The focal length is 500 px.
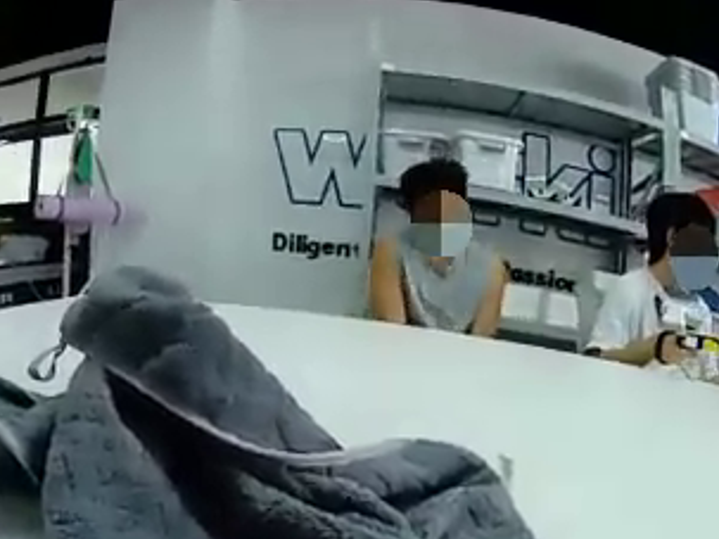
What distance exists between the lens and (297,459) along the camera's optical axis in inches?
10.16

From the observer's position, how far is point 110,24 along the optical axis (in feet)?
11.203

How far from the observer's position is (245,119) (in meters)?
3.426

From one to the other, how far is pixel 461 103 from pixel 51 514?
321.0 centimetres

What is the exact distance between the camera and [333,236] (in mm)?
3470

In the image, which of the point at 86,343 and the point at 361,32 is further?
the point at 361,32

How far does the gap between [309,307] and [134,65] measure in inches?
89.02

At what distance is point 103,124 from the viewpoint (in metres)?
3.292

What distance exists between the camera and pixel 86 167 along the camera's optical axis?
9.401 feet

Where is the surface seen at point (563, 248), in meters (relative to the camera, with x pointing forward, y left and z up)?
(3.155, -1.363, 0.197)

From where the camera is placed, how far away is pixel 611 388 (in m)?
0.817

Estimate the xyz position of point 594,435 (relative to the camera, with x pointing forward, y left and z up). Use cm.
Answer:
(53.4, -29.2, -17.8)

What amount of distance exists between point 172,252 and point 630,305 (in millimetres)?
2848

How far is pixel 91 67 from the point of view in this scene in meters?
3.678

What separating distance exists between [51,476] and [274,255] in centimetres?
330.0

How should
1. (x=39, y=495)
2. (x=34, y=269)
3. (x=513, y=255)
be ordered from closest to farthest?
(x=39, y=495)
(x=34, y=269)
(x=513, y=255)

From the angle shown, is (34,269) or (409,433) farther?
(34,269)

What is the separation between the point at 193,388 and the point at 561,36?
159.21 inches

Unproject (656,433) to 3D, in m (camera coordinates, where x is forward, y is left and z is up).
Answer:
(0.578, -0.422, -0.190)

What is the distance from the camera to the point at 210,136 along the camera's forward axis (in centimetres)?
332.7

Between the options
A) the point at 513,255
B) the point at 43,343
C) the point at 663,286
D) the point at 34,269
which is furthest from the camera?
the point at 513,255

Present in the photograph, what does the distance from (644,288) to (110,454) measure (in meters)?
1.905
